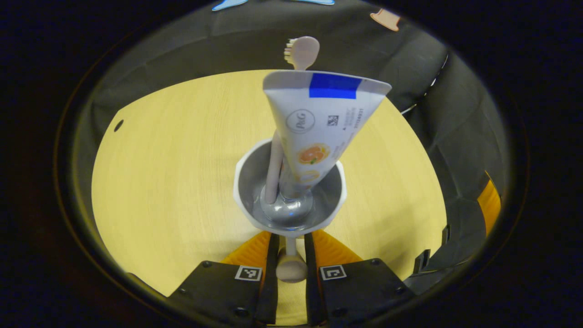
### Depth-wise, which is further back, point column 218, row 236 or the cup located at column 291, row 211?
That's point column 218, row 236.

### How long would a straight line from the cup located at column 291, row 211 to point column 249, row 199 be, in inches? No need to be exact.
2 in or so.

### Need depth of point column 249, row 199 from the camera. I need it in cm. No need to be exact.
The depth is 12 cm.

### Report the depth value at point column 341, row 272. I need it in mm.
Around 59 mm.

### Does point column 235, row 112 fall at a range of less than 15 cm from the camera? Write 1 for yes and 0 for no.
0

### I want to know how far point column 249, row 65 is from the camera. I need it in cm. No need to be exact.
I'd estimate 33 cm.

